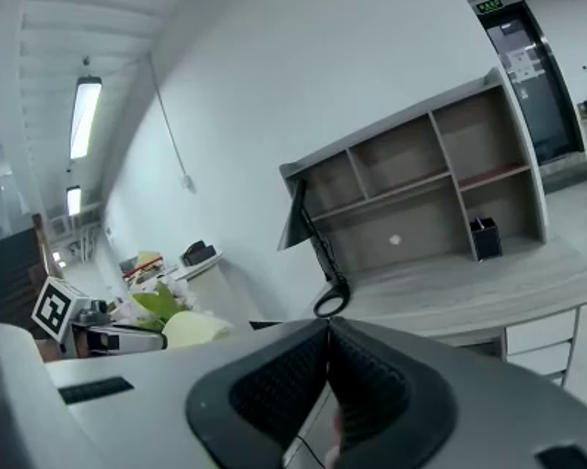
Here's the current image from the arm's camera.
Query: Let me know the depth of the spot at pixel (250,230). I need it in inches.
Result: 57.0 in.
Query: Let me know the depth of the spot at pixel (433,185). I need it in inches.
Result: 28.6 in.
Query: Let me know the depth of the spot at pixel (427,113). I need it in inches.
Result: 22.1 in.
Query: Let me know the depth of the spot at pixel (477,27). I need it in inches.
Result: 16.3 in.
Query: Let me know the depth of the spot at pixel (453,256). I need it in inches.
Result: 28.9 in.
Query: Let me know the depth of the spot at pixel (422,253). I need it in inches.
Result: 33.5 in.
